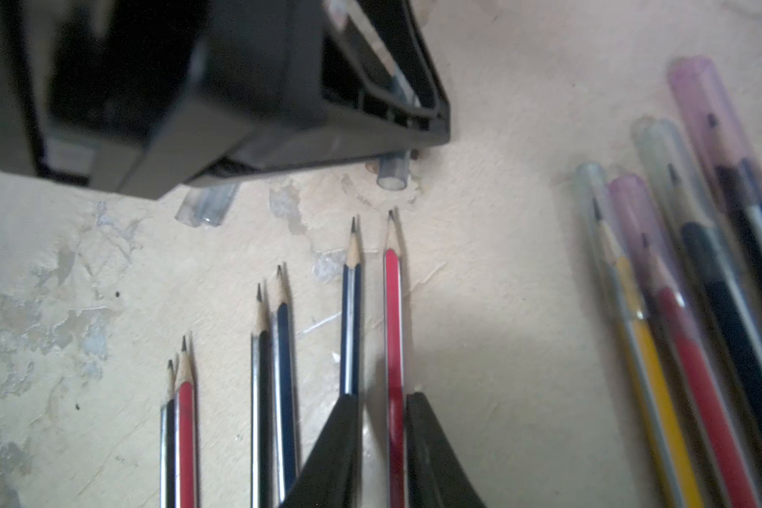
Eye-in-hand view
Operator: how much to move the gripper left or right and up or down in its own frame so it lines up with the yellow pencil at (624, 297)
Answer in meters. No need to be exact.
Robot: right 0.07 and up 0.04
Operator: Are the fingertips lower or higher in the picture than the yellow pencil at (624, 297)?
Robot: lower
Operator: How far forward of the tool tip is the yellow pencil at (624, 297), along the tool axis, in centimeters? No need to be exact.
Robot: 1
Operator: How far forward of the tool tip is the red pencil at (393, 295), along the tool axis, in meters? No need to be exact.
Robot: 0.03
